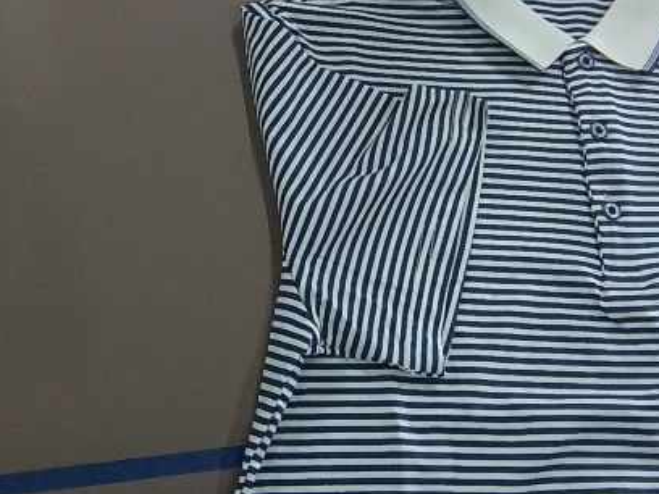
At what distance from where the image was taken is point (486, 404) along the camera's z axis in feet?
1.295

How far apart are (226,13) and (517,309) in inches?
9.56

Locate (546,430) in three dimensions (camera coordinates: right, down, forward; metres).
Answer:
(0.112, 0.094, 0.392)

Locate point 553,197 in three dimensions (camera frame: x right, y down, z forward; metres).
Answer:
(0.130, -0.029, 0.436)

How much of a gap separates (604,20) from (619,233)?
14.8 centimetres

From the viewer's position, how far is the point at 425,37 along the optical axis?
18.17 inches

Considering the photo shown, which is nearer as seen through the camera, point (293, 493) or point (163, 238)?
point (293, 493)

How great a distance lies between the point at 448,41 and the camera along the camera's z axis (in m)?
0.464

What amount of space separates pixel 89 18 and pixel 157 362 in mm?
205

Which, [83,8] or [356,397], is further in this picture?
[83,8]

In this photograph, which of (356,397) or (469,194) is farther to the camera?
(469,194)

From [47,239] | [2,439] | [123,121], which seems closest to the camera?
[2,439]

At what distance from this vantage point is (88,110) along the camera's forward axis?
1.362 feet

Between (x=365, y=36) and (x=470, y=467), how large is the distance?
254mm

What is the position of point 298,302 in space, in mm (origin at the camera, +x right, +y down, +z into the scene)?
(-16, 29, 394)

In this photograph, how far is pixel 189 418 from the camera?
0.375m

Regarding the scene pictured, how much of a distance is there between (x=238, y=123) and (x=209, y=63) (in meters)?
0.042

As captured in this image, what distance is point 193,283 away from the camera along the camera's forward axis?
0.396m

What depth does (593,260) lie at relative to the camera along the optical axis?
1.392 ft

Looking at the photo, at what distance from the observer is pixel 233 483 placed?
369 mm

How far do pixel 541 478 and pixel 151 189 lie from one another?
0.831 feet

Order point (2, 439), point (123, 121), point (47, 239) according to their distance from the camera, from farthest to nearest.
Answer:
point (123, 121)
point (47, 239)
point (2, 439)

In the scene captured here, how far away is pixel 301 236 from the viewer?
40.6 cm
